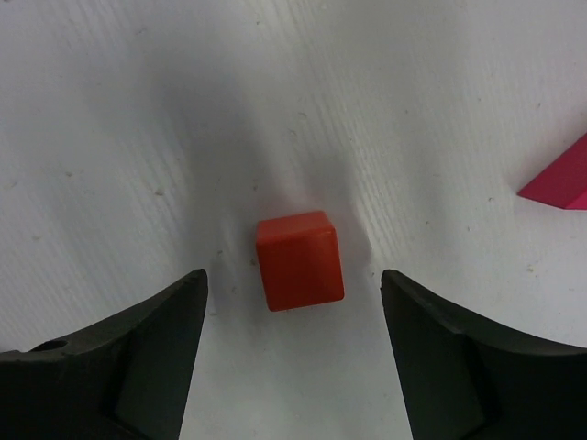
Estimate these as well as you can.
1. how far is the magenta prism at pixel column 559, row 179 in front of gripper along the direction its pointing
Around 1.1in
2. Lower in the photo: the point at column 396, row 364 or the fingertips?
The point at column 396, row 364
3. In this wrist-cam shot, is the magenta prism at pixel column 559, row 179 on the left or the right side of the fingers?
Right
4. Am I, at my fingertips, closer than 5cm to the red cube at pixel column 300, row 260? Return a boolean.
True
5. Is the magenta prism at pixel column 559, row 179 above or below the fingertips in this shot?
Above
